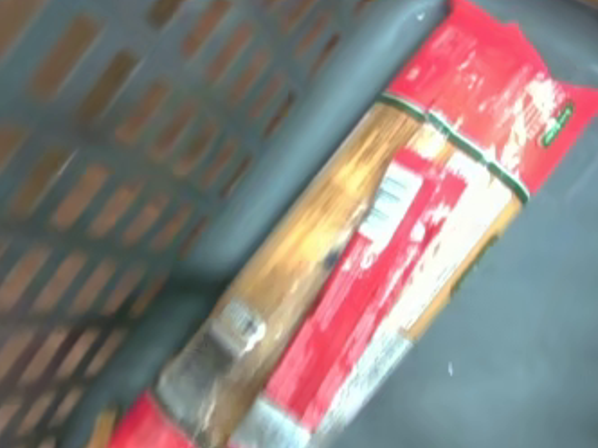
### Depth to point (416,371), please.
Approx. 28.4 cm

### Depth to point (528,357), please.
Approx. 27.7 cm

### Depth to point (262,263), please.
Approx. 27.6 cm

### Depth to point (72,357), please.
Approx. 26.4 cm

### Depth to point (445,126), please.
Approx. 25.7 cm

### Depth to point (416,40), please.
Approx. 29.3 cm

